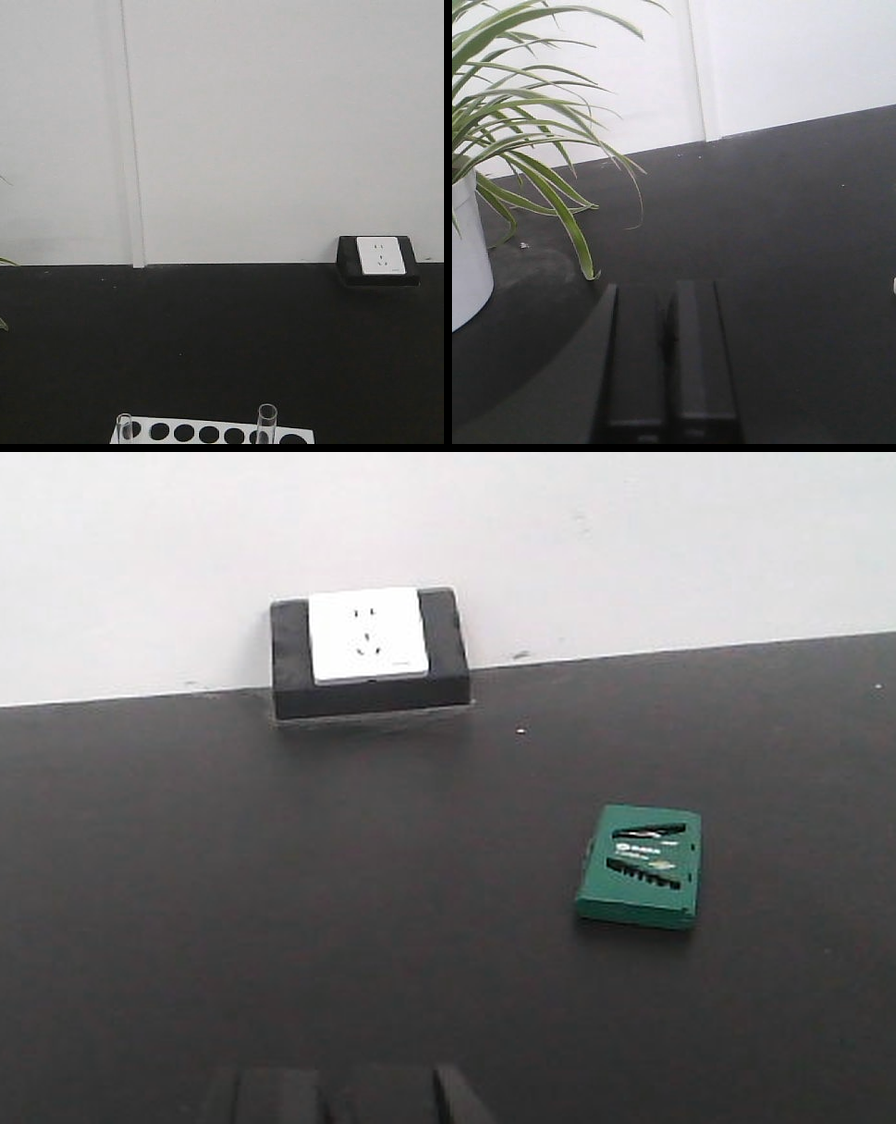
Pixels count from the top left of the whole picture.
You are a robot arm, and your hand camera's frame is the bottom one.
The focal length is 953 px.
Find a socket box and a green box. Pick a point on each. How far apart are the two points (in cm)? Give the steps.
Socket box: pixel (370, 645), depth: about 71.6 cm
Green box: pixel (640, 865), depth: about 46.3 cm
Difference in the image plane: about 20.8 cm
Depth difference = 71.6 - 46.3 = 25.3 cm
Distance = sqrt(difference in the image plane^2 + depth difference^2) = sqrt(20.8^2 + 25.3^2) = 32.8 cm
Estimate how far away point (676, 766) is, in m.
0.591
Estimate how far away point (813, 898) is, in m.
0.448
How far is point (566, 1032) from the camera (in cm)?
37.7
